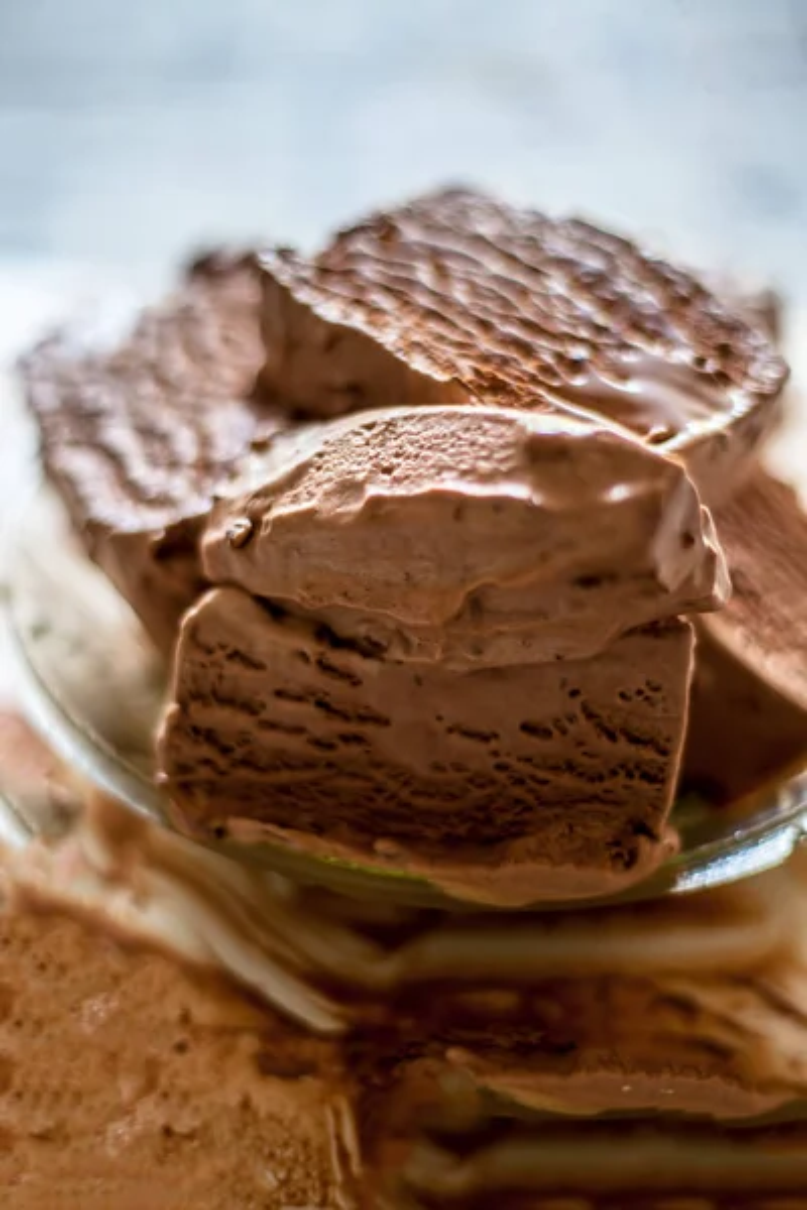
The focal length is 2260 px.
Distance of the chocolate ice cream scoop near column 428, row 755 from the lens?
The distance from the camera to the chocolate ice cream scoop near column 428, row 755 is 10.2in.
